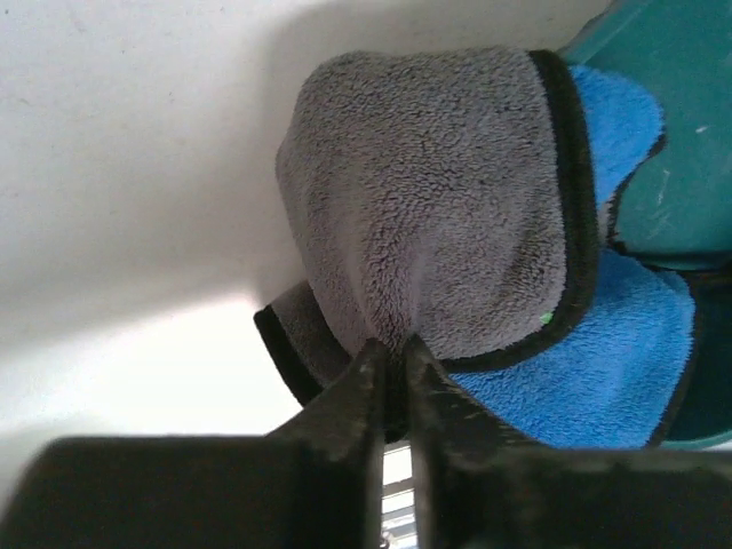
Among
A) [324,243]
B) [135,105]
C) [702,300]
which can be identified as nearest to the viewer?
[324,243]

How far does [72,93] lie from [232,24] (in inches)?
2.72

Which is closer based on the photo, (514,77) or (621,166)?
(514,77)

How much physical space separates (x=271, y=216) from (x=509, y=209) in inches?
4.34

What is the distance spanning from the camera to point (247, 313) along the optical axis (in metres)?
0.212

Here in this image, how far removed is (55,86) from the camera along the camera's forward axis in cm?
17.4

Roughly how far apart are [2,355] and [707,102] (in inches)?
13.40

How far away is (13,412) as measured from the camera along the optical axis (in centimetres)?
21.6

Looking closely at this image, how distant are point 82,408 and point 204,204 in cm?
12.2

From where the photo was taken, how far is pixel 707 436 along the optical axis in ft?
0.573

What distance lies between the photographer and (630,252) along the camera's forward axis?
8.54 inches

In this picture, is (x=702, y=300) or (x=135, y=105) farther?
(x=702, y=300)

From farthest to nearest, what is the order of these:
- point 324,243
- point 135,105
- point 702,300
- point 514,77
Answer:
point 702,300, point 135,105, point 324,243, point 514,77

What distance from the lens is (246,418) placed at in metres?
0.230

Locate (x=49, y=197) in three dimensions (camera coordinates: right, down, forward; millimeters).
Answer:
(-134, -33, 187)

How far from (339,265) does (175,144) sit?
0.310 ft

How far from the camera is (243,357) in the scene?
0.718ft

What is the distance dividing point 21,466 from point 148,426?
6.9cm

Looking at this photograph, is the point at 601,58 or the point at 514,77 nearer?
the point at 514,77

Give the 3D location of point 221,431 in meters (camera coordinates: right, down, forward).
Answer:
(-0.076, 0.081, 0.232)

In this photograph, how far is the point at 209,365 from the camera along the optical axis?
8.60 inches

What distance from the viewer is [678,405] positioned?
154 mm

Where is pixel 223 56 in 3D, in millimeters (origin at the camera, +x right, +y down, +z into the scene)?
(-57, -87, 176)
